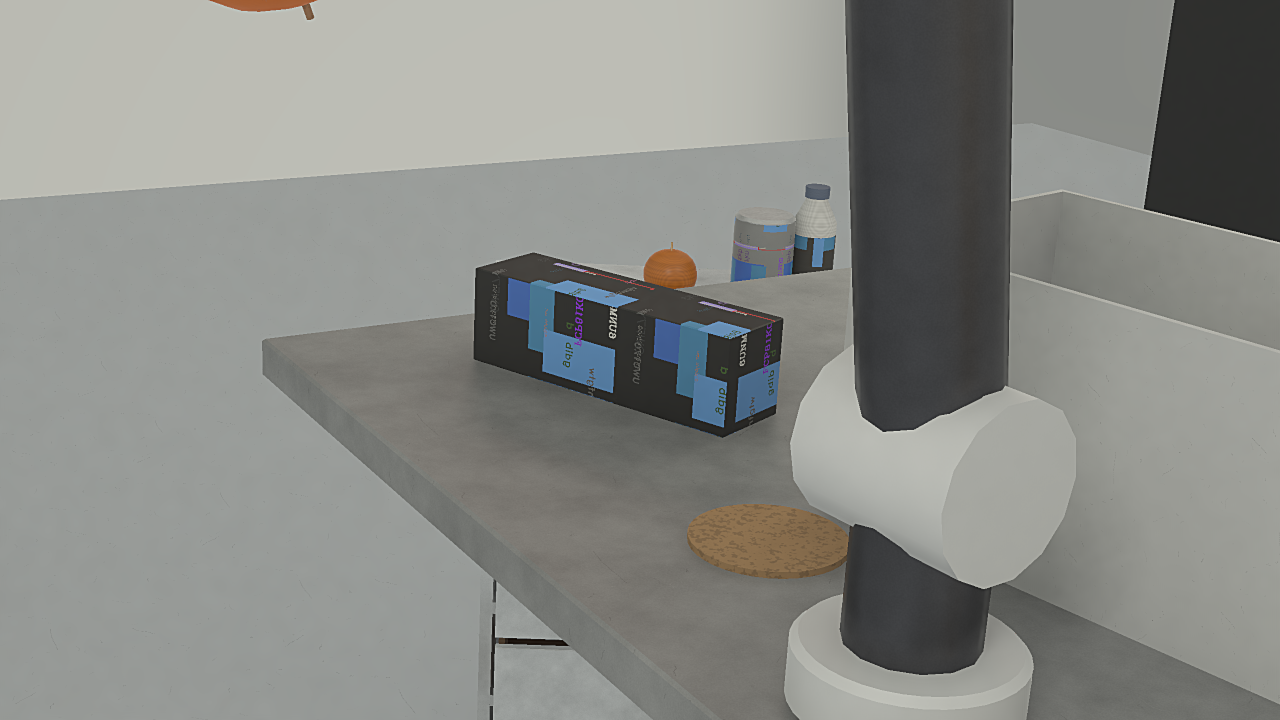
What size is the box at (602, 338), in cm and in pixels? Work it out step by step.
Actual span ~ 22.9 cm
Edge pixels: (475, 305), (777, 384)
Span in the image = sqrt((777 - 475)**2 + (384 - 305)**2) = 312 px
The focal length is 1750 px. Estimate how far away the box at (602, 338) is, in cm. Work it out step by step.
Distance = focal length * actual span / span in the image = 1750 * 22.9 / 312 = 128.4 cm
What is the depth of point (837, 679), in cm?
77.8
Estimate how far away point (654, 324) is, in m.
1.16
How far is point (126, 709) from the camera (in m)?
2.47
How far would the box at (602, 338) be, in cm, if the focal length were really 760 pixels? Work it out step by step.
Distance = focal length * actual span / span in the image = 760 * 22.9 / 312 = 55.8 cm
